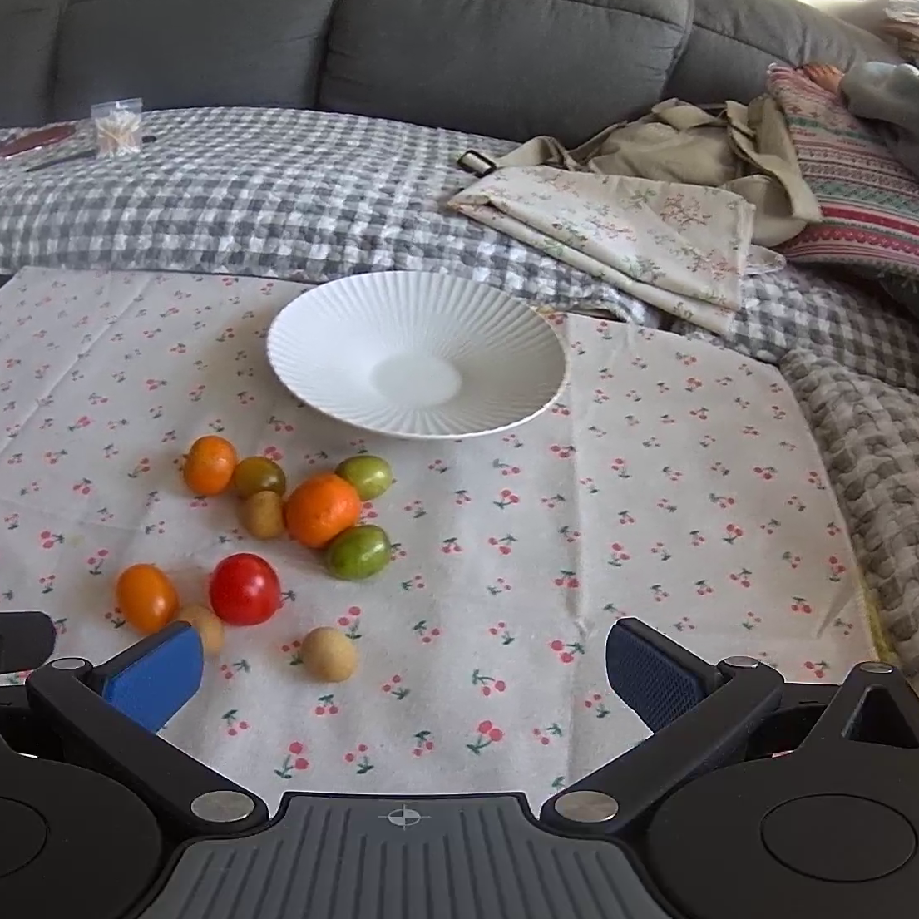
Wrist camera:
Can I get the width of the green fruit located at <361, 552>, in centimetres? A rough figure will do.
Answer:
Somewhere near 4 cm.
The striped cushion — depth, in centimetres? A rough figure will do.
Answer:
Close to 50 cm.
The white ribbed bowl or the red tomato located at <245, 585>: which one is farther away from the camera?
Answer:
The white ribbed bowl sits farther back.
